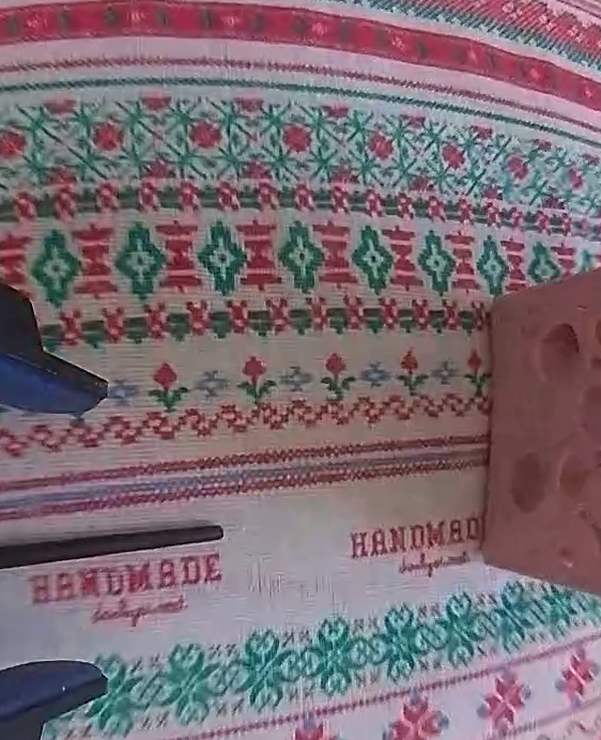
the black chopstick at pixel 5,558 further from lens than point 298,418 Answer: No.
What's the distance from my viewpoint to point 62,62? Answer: 14.1 centimetres.
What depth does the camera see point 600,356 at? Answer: 12.7 centimetres.
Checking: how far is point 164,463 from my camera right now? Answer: 13.6 centimetres.
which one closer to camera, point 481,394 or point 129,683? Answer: Point 129,683.
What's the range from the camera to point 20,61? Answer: 13.8 centimetres.
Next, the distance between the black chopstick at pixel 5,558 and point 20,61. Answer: 11.7 centimetres.
